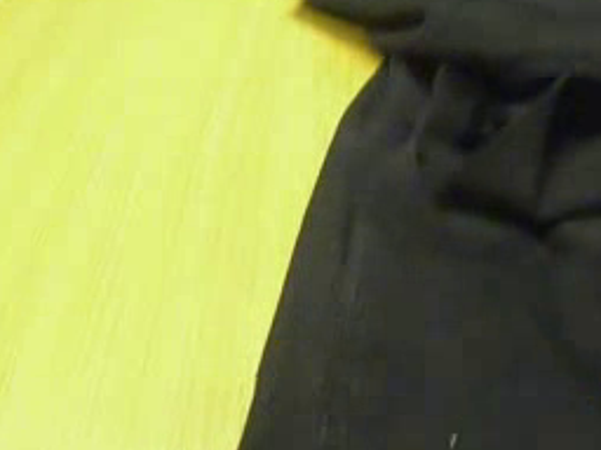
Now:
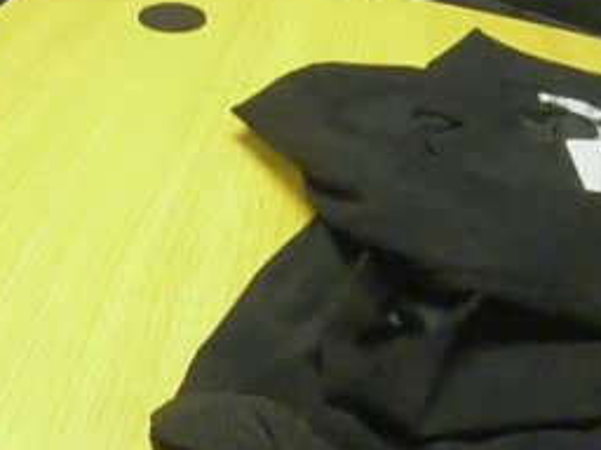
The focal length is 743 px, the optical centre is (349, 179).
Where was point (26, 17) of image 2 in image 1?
out of view
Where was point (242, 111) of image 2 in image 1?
out of view
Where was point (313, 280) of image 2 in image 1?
[398, 110]
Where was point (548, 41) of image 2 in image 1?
out of view
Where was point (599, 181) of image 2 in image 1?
out of view
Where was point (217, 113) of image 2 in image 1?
out of view
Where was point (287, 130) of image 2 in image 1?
out of view
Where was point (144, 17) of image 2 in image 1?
out of view
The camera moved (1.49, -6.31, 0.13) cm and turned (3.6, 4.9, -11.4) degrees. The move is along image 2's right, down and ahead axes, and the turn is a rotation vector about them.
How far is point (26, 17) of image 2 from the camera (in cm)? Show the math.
In image 1: out of view, so can't triangulate
Depth ~ 51.8 cm
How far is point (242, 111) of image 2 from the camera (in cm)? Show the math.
In image 1: out of view, so can't triangulate
Depth ~ 41.7 cm
